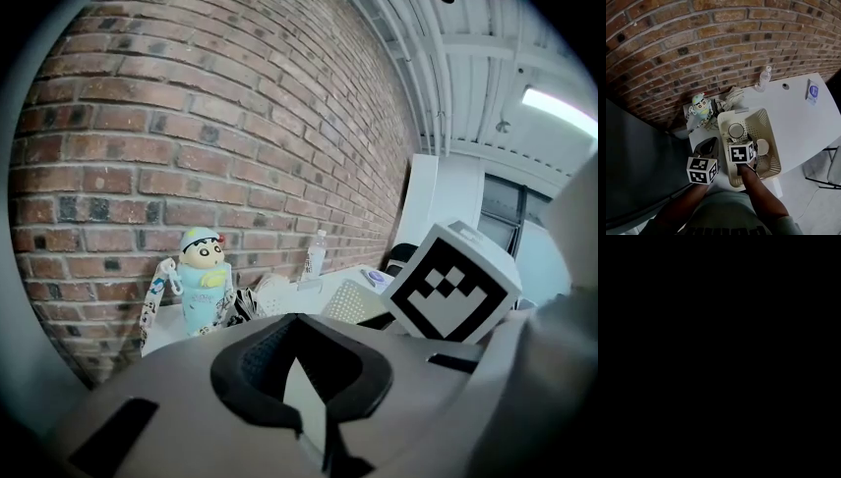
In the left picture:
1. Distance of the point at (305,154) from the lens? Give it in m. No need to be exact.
0.43m.
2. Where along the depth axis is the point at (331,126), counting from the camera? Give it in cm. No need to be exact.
47cm.
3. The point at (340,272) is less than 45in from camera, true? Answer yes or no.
Yes.
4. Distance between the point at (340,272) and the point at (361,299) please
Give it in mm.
470mm.
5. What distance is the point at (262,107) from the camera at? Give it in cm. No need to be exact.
30cm.
